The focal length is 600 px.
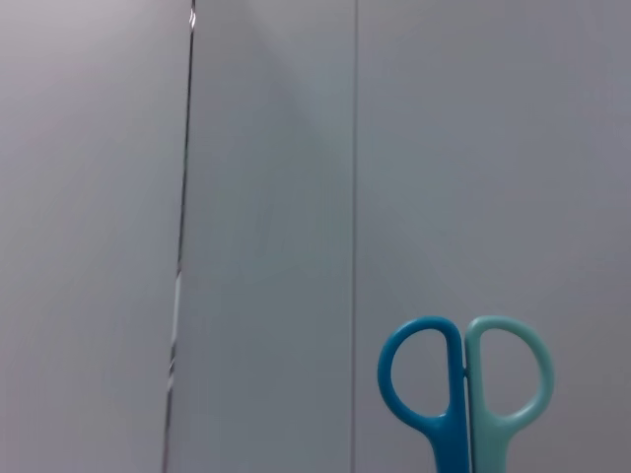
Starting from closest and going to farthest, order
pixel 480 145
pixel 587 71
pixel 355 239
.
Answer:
pixel 587 71, pixel 480 145, pixel 355 239

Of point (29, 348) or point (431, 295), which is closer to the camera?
point (431, 295)

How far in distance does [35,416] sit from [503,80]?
0.704 metres

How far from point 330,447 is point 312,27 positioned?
18.71 inches

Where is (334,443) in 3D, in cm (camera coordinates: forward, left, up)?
(59.4, -1.2, -20.4)

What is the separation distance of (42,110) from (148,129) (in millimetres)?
132

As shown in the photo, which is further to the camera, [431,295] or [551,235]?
[431,295]

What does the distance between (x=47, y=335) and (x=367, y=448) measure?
19.22 inches

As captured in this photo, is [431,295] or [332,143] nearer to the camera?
[431,295]

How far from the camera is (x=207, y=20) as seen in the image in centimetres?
89.8

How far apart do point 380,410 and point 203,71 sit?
572 millimetres

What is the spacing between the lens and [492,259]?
502mm

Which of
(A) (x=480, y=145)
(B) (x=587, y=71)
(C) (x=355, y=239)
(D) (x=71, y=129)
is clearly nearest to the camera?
(B) (x=587, y=71)

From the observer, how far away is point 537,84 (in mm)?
504

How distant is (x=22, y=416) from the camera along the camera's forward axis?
78.2cm

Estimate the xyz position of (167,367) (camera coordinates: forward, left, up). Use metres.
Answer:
(0.890, 0.230, -0.192)

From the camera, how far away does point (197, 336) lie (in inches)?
32.65

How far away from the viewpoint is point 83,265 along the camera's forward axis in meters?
0.841

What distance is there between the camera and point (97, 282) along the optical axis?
2.792 feet

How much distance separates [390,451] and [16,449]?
516mm

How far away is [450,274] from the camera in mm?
530

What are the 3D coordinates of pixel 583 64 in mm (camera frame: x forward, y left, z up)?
(471, -204, 135)

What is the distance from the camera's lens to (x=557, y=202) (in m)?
0.472
